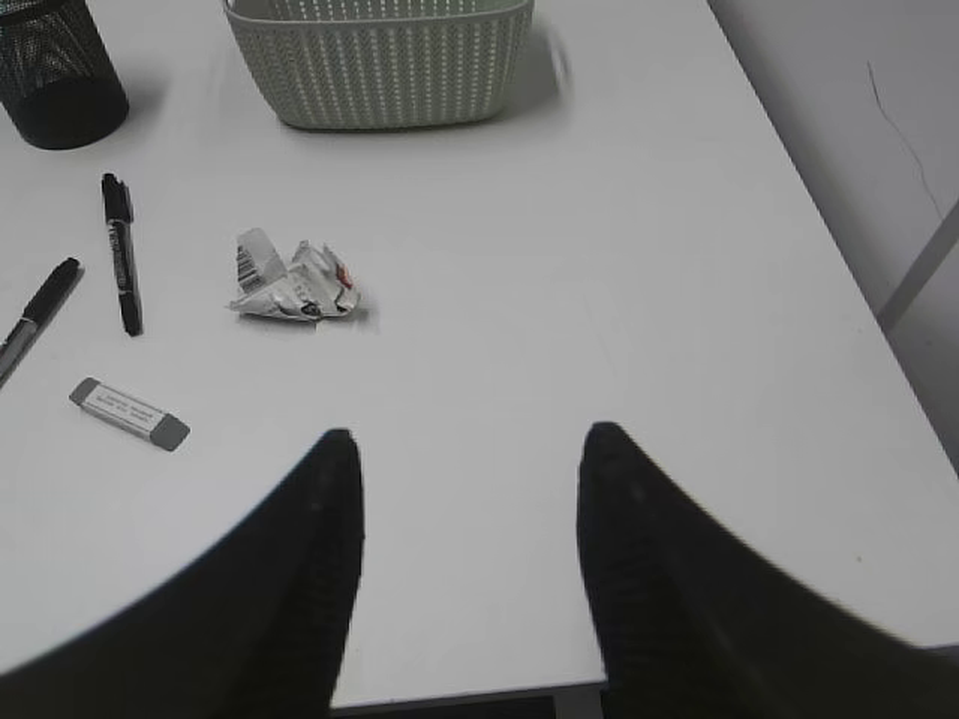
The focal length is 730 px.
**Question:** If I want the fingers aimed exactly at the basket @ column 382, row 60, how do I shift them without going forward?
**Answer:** Shift 5.0 cm to the left and 3.7 cm up.

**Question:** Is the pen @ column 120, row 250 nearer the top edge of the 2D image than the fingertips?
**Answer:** Yes.

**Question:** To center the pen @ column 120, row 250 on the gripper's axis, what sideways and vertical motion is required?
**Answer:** Aligning the claw with the pen @ column 120, row 250 in the end effector's frame takes 20.2 cm to the left and 6.3 cm down.

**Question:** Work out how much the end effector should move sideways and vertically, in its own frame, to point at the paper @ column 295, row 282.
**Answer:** The sideways and vertical offset from the gripper's axis to the paper @ column 295, row 282 is 9.5 cm to the left and 7.2 cm down.

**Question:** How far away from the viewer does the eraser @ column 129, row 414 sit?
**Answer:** About 36.3 cm.

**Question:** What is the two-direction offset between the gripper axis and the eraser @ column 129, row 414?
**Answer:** In the gripper's frame, pointing the fingers straight at the eraser @ column 129, row 414 calls for a shift of 16.6 cm to the left and 11.4 cm down.

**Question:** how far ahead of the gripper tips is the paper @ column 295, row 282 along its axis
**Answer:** It's 28.9 cm.

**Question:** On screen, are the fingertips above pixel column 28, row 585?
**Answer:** Yes.

